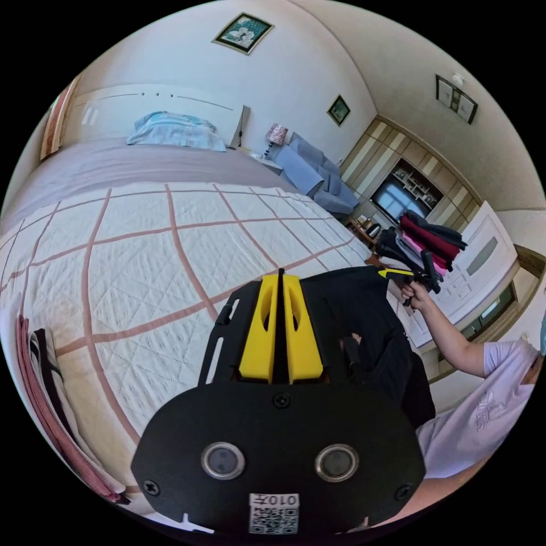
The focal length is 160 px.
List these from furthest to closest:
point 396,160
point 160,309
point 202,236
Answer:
point 396,160, point 202,236, point 160,309

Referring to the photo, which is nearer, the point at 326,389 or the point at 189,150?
the point at 326,389

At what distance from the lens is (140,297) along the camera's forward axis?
191 mm

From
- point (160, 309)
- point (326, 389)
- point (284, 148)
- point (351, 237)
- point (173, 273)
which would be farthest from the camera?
point (284, 148)

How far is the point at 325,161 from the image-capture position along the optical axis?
95.45 inches

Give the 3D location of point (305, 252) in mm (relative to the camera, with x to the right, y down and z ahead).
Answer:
(95, -83, 511)

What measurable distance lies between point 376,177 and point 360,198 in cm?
68.7

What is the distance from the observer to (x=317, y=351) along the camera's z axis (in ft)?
0.23

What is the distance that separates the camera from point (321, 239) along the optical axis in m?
0.66

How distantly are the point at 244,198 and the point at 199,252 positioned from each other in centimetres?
37.3

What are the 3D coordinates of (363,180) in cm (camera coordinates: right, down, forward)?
(207.8, -231.3, 301.8)

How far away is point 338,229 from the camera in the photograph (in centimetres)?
88.5

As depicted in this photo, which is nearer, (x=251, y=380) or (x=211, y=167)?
(x=251, y=380)

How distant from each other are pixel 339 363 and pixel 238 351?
0.153ft

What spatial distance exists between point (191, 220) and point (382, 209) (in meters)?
4.04

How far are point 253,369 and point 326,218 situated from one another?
39.73 inches

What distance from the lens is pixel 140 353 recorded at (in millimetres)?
149

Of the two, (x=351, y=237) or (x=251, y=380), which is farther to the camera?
(x=351, y=237)

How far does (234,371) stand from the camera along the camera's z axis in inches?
2.41

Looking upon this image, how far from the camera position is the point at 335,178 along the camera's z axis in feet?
9.07

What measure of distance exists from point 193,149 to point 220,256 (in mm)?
1118

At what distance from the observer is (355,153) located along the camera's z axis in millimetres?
2872

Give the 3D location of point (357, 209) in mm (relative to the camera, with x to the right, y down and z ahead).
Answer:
(1913, -1613, 3259)
